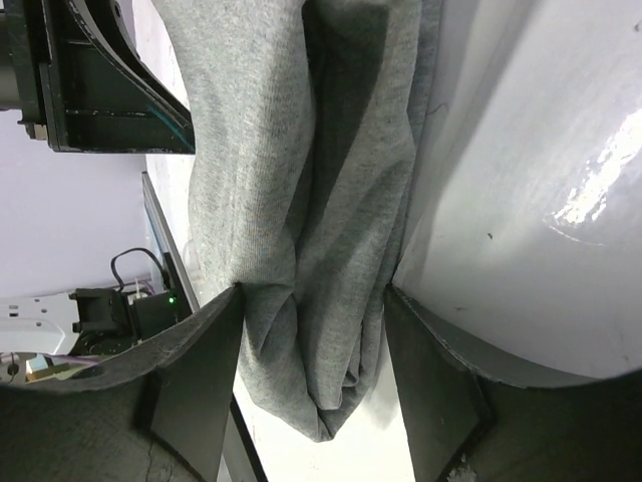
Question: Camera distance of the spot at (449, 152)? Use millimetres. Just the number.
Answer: 115

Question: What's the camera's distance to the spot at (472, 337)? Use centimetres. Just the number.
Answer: 9.5

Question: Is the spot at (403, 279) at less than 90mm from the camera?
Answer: No

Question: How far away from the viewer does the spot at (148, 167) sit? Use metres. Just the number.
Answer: 0.651

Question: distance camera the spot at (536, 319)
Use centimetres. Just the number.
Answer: 10.1

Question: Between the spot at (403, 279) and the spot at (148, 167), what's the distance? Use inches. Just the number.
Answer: 24.1

